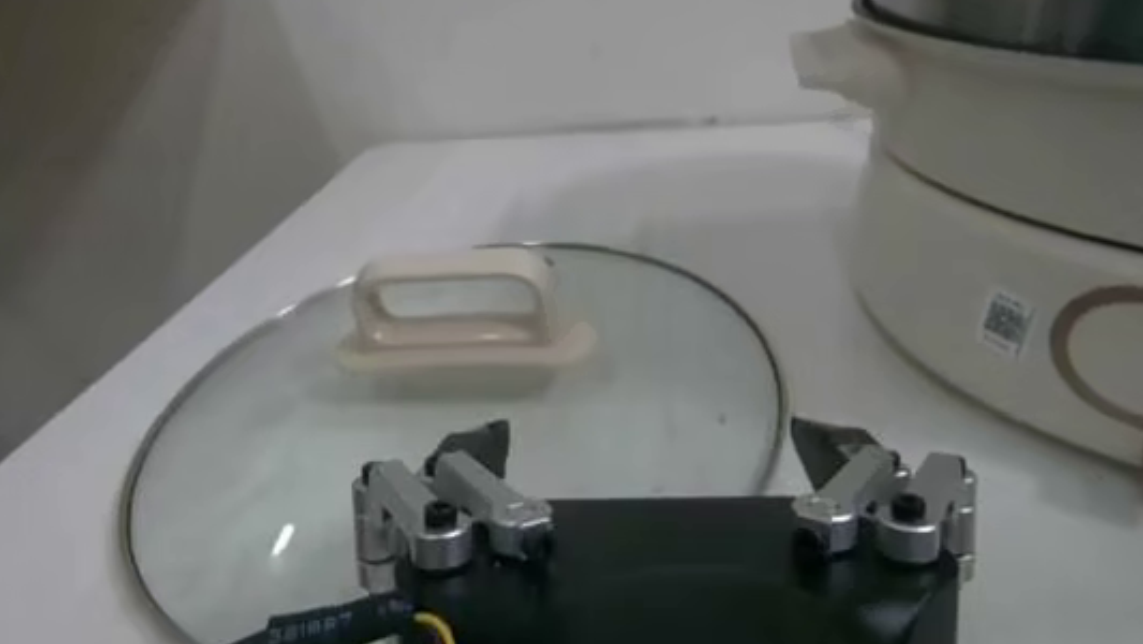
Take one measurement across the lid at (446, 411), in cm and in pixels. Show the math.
Actual size ≈ 28.9 cm
Endpoints: (123, 505), (751, 323)
Size in pixels = √((751 - 123)² + (505 - 323)²) = 654 px
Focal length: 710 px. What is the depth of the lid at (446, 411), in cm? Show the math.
Depth = focal length · actual size / size in pixels = 710 · 28.9 / 654 = 31.4 cm
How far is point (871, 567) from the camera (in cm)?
14.7
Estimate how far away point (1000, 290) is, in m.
0.259
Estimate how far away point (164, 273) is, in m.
0.810
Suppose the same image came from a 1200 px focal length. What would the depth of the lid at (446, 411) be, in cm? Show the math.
Depth = focal length · actual size / size in pixels = 1200 · 28.9 / 654 = 53.0 cm
